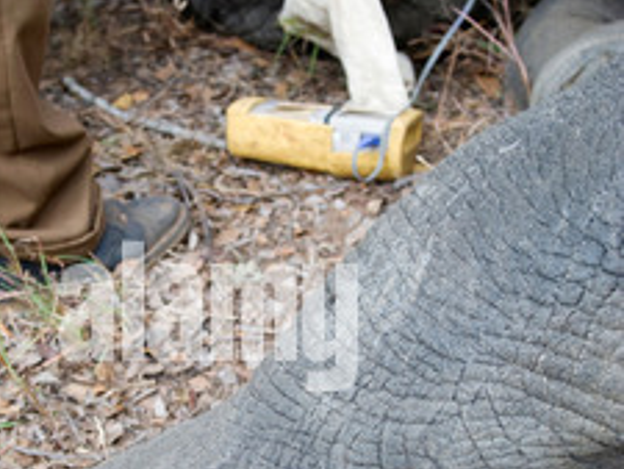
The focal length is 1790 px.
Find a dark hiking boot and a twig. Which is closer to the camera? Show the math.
Dark hiking boot: pixel (112, 248), depth ~ 193.5 cm
Twig: pixel (142, 120), depth ~ 218.2 cm
Depths: 193.5 < 218.2
Answer: dark hiking boot
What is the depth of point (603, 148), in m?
1.442
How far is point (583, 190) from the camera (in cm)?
143.7
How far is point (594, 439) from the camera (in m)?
1.442
